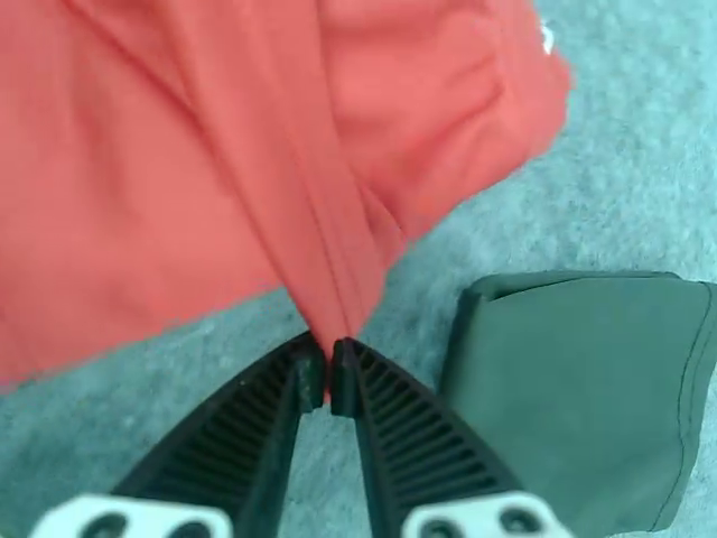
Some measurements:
(1) Is the spot at pixel [629, 278] more in the foreground than the spot at pixel [104, 252]?
Solution: No
(2) Which object has the greater depth, the spot at pixel [109, 361] or the spot at pixel [439, 288]?
Solution: The spot at pixel [439, 288], I'd say.
(3) Who's farther from the camera here, the spot at pixel [215, 442] or the spot at pixel [436, 229]?
Solution: Farther: the spot at pixel [436, 229]
(4) How far is the spot at pixel [651, 437] from where the picture was taken?
Solution: 10.6 inches or so.
